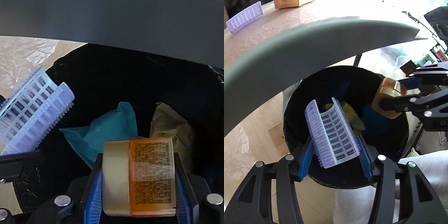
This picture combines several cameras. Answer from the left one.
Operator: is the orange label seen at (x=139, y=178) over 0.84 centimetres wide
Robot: yes
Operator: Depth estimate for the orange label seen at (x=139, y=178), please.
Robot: Depth: 9.4 centimetres.
